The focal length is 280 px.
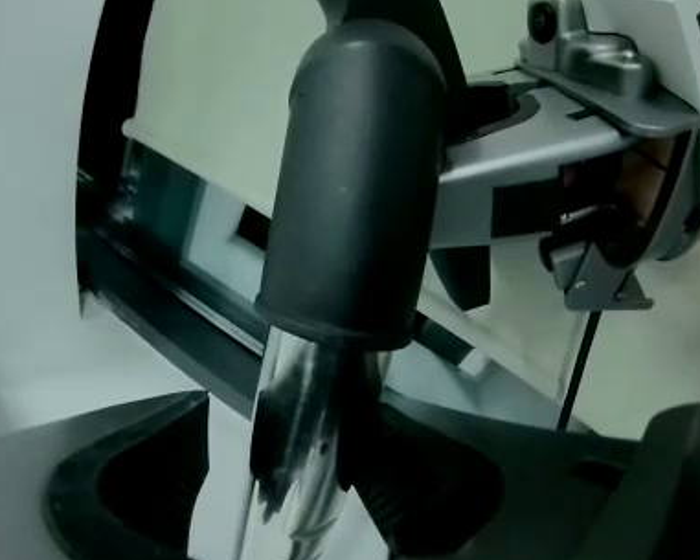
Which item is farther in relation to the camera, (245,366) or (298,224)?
(245,366)

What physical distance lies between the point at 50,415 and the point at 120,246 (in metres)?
0.35

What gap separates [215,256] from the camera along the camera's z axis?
0.54m

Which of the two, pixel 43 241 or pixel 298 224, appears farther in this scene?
pixel 43 241

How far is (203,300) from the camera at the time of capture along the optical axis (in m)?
0.46

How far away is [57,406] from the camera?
0.22 m

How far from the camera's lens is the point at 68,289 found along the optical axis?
0.848 feet

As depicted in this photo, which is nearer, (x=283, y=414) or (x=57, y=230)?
(x=283, y=414)

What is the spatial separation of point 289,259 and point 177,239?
563 mm

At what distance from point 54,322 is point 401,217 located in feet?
1.54

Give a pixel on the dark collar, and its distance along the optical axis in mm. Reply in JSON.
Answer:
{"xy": [353, 197], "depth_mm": 64}

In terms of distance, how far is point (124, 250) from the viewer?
42.4 centimetres

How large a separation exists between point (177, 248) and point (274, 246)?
0.56m

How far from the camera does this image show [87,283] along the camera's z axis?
0.35m

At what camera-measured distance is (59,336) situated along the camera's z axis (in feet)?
0.87

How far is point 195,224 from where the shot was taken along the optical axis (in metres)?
0.49

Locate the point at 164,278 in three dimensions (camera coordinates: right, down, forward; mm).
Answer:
(-347, 1, 445)

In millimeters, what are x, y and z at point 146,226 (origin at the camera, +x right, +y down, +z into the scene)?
(-440, -115, 489)
